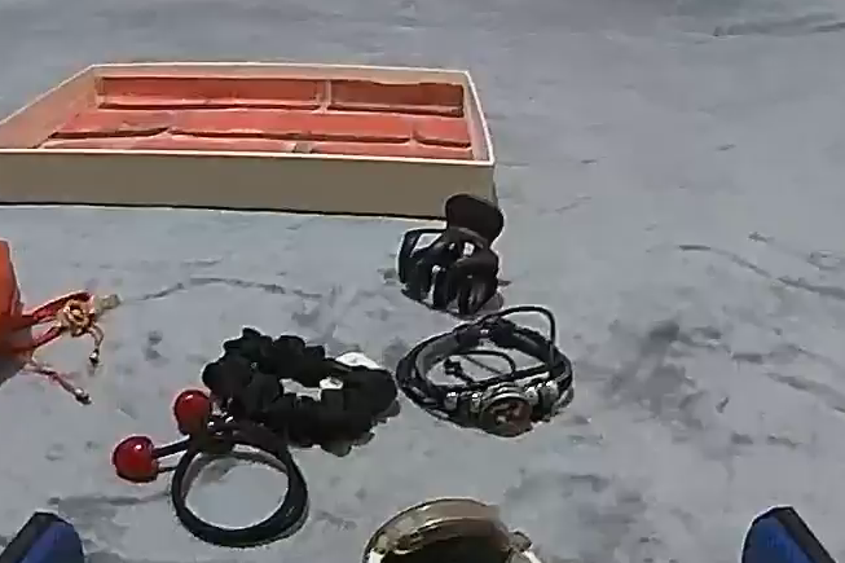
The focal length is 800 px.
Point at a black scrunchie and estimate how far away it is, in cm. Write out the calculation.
Pixel: (258, 361)
Edge pixels: (214, 361), (376, 420)
Size in pixels = √((376 − 214)² + (420 − 361)²) = 172 px
Real size ≈ 6.7 cm
Depth = focal length × real size ÷ size in pixels = 800 × 6.7 ÷ 172 = 31.2 cm
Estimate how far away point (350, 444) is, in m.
0.290
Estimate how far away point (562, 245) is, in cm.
44.1
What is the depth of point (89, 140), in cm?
56.5
